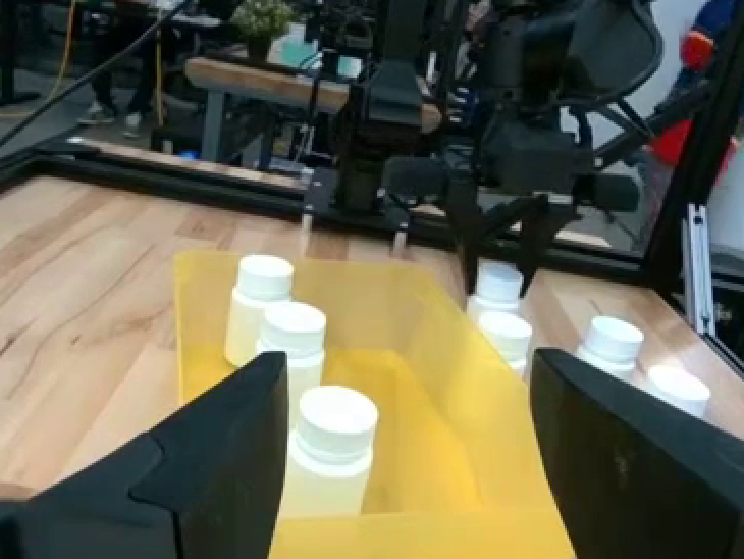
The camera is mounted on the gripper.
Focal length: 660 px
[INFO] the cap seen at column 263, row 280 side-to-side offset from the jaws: Left by 7.1 centimetres
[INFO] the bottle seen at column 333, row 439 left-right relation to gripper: Left
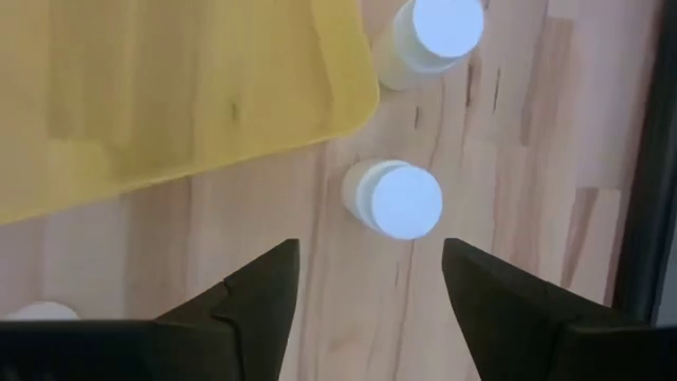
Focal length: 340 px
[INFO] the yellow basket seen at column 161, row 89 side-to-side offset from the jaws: Left by 11.7 centimetres
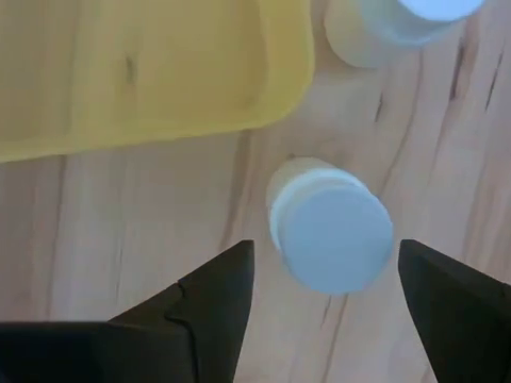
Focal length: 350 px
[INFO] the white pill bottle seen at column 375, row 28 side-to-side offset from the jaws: Right by 1.5 centimetres
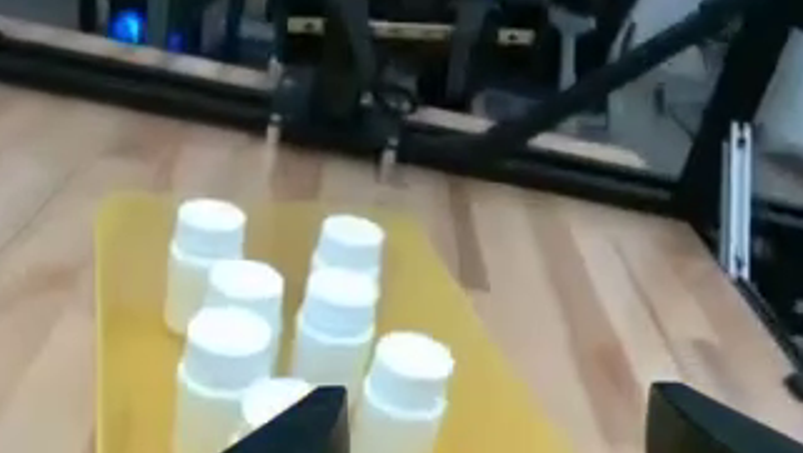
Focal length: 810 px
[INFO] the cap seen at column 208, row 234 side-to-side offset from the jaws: Left by 13.0 centimetres
